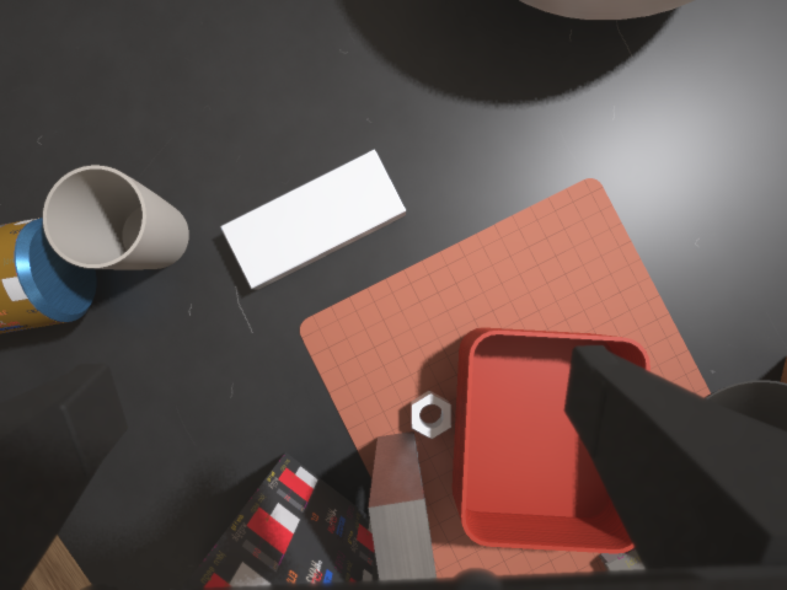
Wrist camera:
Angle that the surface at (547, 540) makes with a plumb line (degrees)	1°
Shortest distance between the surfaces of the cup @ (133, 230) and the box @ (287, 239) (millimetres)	27 millimetres
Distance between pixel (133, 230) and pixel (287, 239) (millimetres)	113 millimetres
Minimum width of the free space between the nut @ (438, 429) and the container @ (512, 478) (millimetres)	5 millimetres
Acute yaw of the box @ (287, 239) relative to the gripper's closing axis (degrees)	25°
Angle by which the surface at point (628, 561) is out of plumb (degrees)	89°
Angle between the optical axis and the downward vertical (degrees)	2°
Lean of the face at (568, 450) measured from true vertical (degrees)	90°
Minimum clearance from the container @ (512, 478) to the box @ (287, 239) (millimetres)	93 millimetres
